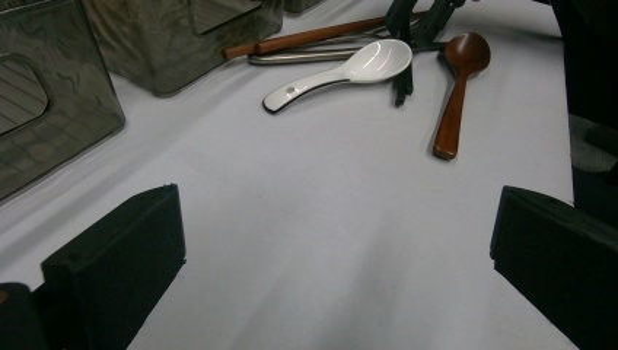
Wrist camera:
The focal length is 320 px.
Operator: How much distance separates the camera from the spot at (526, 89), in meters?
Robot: Roughly 0.285 m.
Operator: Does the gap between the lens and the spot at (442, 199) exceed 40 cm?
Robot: No.
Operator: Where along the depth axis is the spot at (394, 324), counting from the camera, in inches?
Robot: Roughly 5.4 in.
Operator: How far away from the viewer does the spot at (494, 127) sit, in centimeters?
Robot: Roughly 24.2 cm.
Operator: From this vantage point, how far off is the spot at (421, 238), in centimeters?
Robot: Roughly 16.8 cm.
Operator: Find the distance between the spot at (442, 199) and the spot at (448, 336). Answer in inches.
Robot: Roughly 3.1 in.
